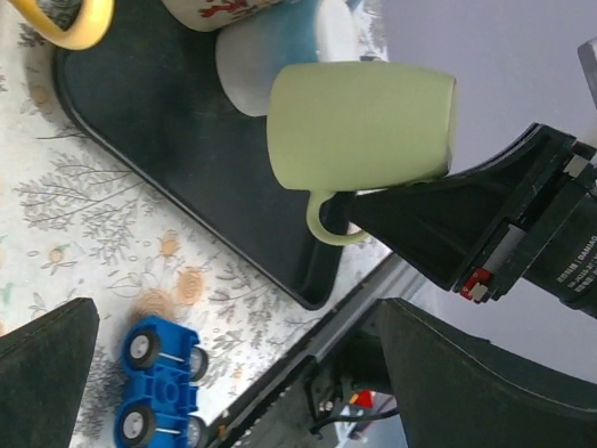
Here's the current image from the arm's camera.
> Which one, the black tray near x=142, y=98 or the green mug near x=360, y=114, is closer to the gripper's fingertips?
the green mug
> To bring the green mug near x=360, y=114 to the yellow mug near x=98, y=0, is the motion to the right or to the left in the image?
left
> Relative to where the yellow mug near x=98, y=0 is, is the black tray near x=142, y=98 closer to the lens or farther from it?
farther
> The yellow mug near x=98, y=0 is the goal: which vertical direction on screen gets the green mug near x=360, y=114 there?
up
